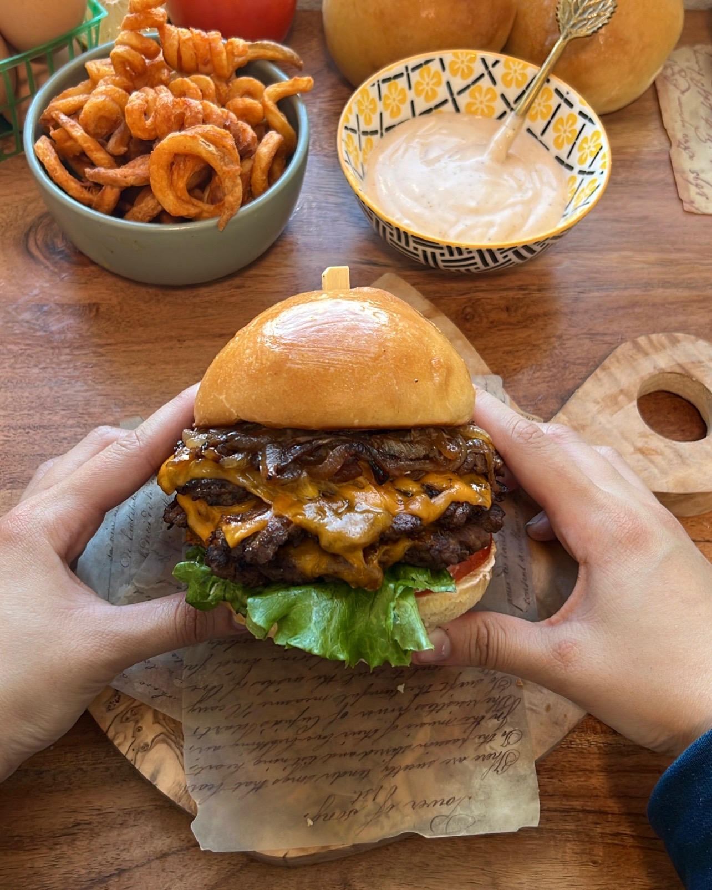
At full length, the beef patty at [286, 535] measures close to twelve centimetres.
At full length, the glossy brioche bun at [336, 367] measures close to ten centimetres.
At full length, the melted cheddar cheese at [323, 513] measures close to twelve centimetres.
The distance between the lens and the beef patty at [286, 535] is thirty-four centimetres.
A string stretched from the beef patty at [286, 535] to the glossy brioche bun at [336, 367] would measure six centimetres.
